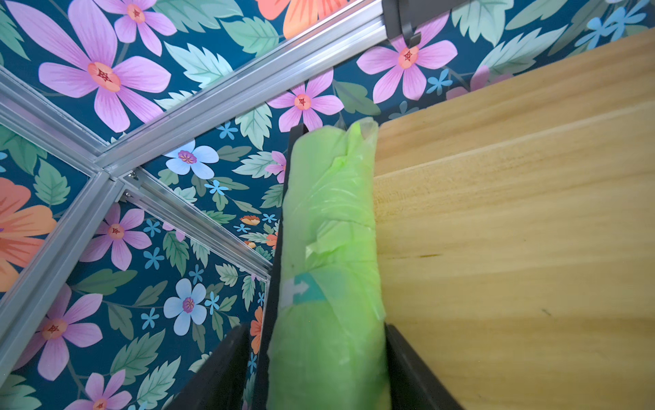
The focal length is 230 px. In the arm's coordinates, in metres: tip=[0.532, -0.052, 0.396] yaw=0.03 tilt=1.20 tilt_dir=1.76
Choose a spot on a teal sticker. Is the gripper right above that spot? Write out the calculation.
Teal sticker: at (301, 289)
Spot straight below the gripper: (316, 336)
Error right in the picture ≈ 0.003 m
Error up in the picture ≈ 0.010 m
Picture right, in the arm's axes = (cos(yaw), sin(yaw)) = (cos(0.03), sin(0.03)) = (1.000, 0.030)
Picture up, in the arm's axes = (-sin(yaw), cos(yaw)) = (-0.030, 1.000)
Move = error right · picture right + error up · picture up = 0.003 · (1.000, 0.030) + 0.010 · (-0.030, 1.000) = (0.003, 0.010) m
New position = tip + move = (0.532, -0.052) + (0.003, 0.010) = (0.535, -0.042) m
Distance to move = √(0.003² + 0.010²) = 0.010 m
Lined up (within 0.02 m)? 0.010 < 0.02, so yes
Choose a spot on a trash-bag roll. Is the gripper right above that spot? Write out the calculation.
Trash-bag roll: at (329, 248)
Spot straight below the gripper: (316, 336)
Error right in the picture ≈ 0.015 m
Error up in the picture ≈ 0.024 m
Picture right, in the arm's axes = (cos(yaw), sin(yaw)) = (cos(0.03), sin(0.03)) = (1.000, 0.030)
Picture up, in the arm's axes = (-sin(yaw), cos(yaw)) = (-0.030, 1.000)
Move = error right · picture right + error up · picture up = 0.015 · (1.000, 0.030) + 0.024 · (-0.030, 1.000) = (0.014, 0.024) m
New position = tip + move = (0.532, -0.052) + (0.014, 0.024) = (0.546, -0.028) m
Distance to move = √(0.014² + 0.024²) = 0.028 m
Lined up (within 0.02 m)? 0.028 ≥ 0.02, so no
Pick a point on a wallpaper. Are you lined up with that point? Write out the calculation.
Wallpaper: at (170, 255)
Spot straight below the gripper: (316, 336)
Error right in the picture ≈ -0.340 m
Error up in the picture ≈ 0.178 m
Picture right, in the arm's axes = (cos(yaw), sin(yaw)) = (cos(0.03), sin(0.03)) = (1.000, 0.030)
Picture up, in the arm's axes = (-sin(yaw), cos(yaw)) = (-0.030, 1.000)
Move = error right · picture right + error up · picture up = -0.340 · (1.000, 0.030) + 0.178 · (-0.030, 1.000) = (-0.345, 0.168) m
New position = tip + move = (0.532, -0.052) + (-0.345, 0.168) = (0.187, 0.116) m
Distance to move = √((-0.345)² + 0.168²) = 0.384 m
Lined up (within 0.02 m)? 0.384 ≥ 0.02, so no
